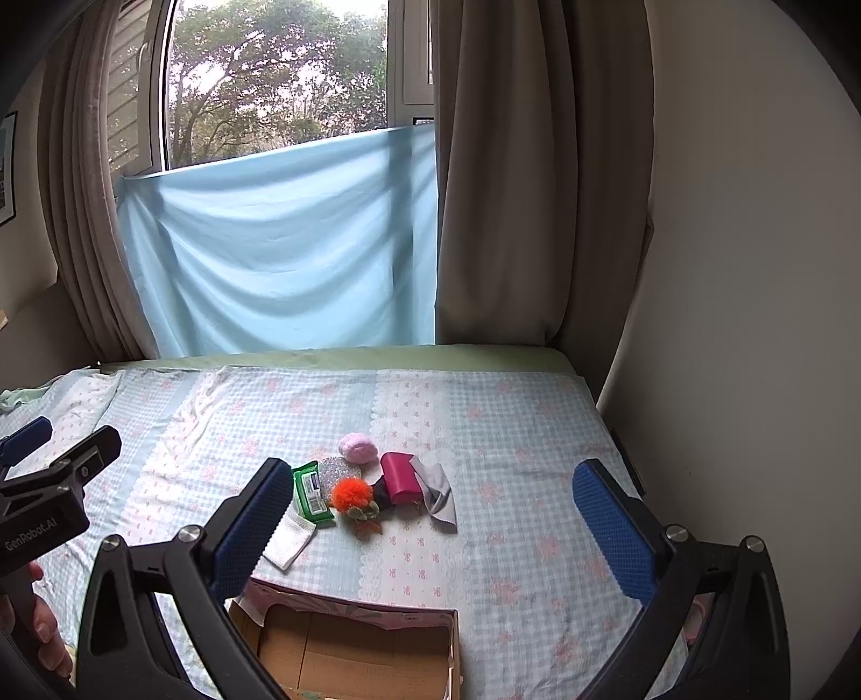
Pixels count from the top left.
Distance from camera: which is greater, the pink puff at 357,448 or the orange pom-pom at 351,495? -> the pink puff
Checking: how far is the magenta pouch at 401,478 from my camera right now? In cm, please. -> 56.1 centimetres
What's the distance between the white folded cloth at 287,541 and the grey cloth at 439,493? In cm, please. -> 29.3 centimetres
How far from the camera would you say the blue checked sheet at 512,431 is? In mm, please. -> 701 millimetres
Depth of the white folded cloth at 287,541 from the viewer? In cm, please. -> 49.0 centimetres
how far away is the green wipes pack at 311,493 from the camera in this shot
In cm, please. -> 54.1 centimetres
